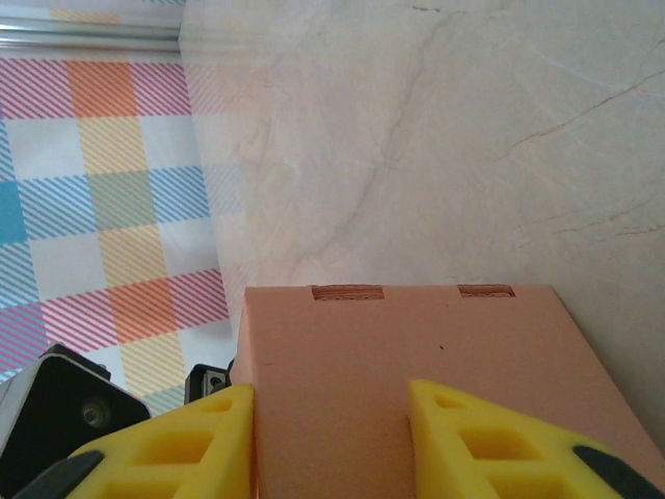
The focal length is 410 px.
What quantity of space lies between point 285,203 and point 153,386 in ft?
1.52

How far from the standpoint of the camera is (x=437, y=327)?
11.2cm

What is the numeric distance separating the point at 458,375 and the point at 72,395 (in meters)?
0.11

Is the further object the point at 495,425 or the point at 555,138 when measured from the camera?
the point at 555,138

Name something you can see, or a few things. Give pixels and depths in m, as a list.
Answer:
- panel [395, 344]: 0.105 m

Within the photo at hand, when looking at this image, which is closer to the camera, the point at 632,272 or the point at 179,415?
the point at 179,415

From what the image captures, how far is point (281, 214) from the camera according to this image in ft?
1.15

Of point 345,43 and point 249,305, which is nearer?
point 249,305

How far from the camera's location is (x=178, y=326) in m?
0.66

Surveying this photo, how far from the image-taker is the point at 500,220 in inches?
5.83

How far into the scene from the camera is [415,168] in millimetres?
185

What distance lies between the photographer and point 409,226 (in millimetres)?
196

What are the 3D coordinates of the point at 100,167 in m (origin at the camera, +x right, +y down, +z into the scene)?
(-0.350, -0.128, 0.624)

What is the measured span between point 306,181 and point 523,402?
0.722ft

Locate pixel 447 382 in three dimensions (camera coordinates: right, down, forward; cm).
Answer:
(3.0, 3.3, 10.1)

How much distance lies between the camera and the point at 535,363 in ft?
0.36

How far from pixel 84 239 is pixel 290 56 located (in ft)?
1.60

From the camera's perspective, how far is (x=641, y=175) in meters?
0.10
